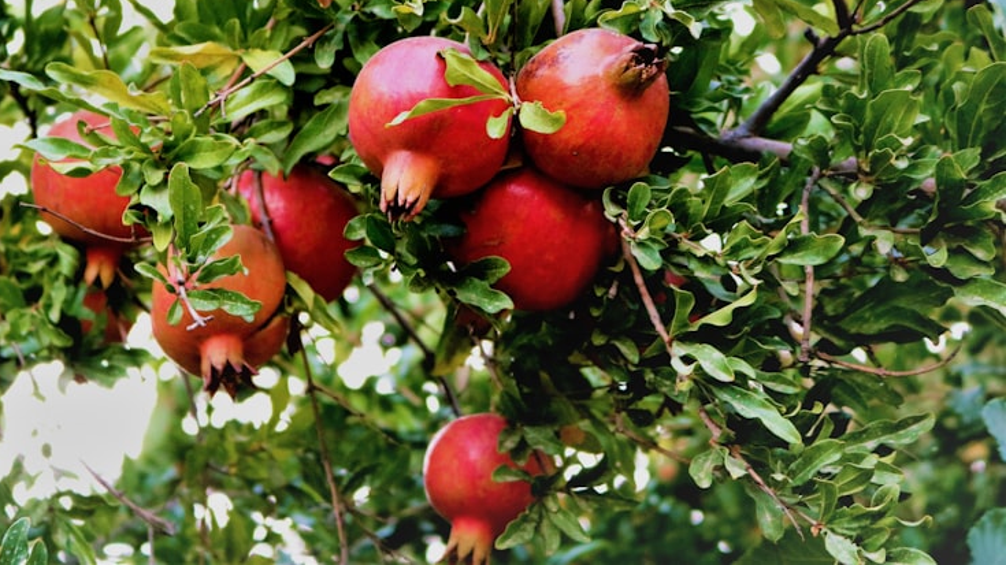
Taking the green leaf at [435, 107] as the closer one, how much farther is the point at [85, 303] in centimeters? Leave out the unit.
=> 32.8
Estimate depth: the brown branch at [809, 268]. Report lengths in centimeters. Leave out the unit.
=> 103.8
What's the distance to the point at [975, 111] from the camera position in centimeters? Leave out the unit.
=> 108.7
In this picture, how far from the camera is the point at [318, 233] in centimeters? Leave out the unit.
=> 113.0
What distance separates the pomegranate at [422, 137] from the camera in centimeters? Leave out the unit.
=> 99.3
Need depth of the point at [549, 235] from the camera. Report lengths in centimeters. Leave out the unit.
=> 102.9
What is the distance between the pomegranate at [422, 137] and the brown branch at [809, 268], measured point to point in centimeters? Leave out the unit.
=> 23.6
